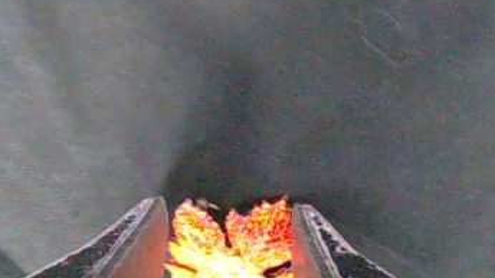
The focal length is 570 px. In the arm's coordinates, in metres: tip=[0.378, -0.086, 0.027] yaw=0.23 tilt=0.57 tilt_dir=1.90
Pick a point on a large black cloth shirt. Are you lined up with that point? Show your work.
Large black cloth shirt: at (410, 13)
Going straight down, the gripper lands at: (231, 199)
Offset right in the picture ≈ 0.045 m
Offset up in the picture ≈ 0.052 m
Picture right, in the arm's axes = (cos(yaw), sin(yaw)) = (cos(0.23), sin(0.23)) = (0.974, 0.228)
Picture up, in the arm's axes = (-sin(yaw), cos(yaw)) = (-0.228, 0.974)
Move = offset right × picture right + offset up × picture up = 0.045 × (0.974, 0.228) + 0.052 × (-0.228, 0.974) = (0.032, 0.061) m
Goal = tip + move = (0.378, -0.086) + (0.032, 0.061) = (0.410, -0.025) m
Length of the move = √(0.032² + 0.061²) = 0.069 m
Lined up (within 0.02 m)? 0.069 ≥ 0.02, so no
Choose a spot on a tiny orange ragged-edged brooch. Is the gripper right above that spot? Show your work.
Tiny orange ragged-edged brooch: at (235, 259)
Going straight down, the gripper lands at: (231, 199)
Offset right in the picture ≈ 0.002 m
Offset up in the picture ≈ -0.016 m
Picture right, in the arm's axes = (cos(yaw), sin(yaw)) = (cos(0.23), sin(0.23)) = (0.974, 0.228)
Picture up, in the arm's axes = (-sin(yaw), cos(yaw)) = (-0.228, 0.974)
Move = offset right × picture right + offset up × picture up = 0.002 × (0.974, 0.228) + (-0.016) × (-0.228, 0.974) = (0.006, -0.015) m
Goal = tip + move = (0.378, -0.086) + (0.006, -0.015) = (0.384, -0.101) m
Length of the move = √(0.006² + (-0.015)²) = 0.016 m
Lined up (within 0.02 m)? 0.016 < 0.02, so yes
